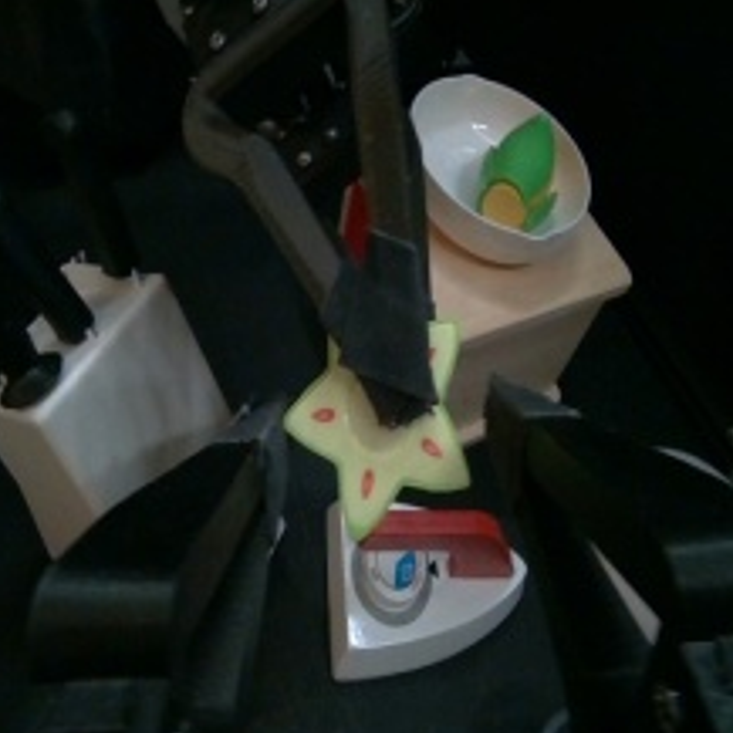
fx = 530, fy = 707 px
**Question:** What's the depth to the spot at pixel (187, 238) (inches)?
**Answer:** 19.5

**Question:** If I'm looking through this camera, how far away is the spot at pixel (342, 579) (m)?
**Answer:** 0.304

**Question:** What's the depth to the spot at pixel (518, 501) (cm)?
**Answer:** 12.6

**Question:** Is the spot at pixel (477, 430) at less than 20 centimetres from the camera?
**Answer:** no

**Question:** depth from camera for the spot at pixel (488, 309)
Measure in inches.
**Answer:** 13.9

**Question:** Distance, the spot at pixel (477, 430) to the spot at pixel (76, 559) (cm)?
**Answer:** 36.9

